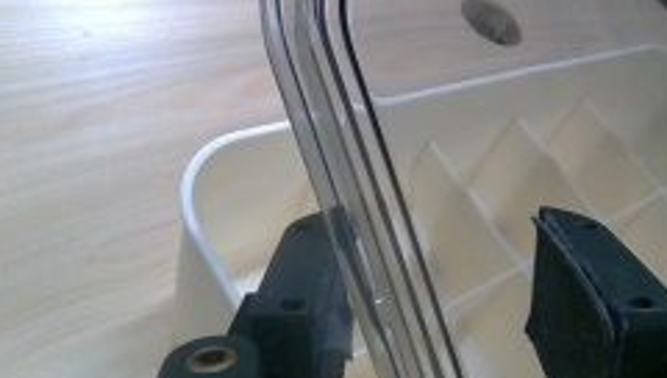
the tray at column 212, row 190 distance from lens (centimeters) ... 18.5
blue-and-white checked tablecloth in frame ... False
